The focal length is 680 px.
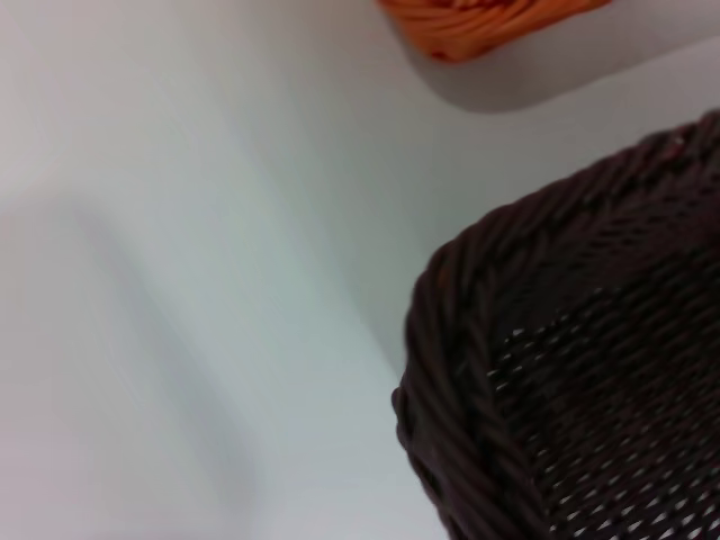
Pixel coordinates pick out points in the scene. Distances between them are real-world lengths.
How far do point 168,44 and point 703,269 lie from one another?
0.258m

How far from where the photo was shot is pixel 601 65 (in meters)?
0.320

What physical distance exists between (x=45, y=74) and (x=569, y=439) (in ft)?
0.907

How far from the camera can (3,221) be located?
29.2 cm

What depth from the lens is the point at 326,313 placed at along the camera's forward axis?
0.975 feet

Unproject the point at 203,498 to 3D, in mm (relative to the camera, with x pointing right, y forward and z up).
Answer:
(-68, 284, -94)

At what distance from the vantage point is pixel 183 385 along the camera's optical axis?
0.948ft

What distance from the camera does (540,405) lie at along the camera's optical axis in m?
0.294

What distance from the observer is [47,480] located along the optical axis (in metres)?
0.281

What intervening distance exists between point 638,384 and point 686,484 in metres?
0.046

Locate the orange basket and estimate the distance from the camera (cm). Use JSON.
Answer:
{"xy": [483, 21], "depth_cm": 22.9}

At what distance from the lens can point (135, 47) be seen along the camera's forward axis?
30.5 centimetres

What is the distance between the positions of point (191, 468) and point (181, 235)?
0.323ft

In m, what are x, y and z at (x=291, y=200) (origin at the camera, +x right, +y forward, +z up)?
(-0.034, 0.302, 0.032)

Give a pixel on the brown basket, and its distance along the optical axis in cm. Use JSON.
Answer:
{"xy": [585, 371], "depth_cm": 29.8}

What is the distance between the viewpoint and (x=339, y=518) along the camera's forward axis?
28.7cm
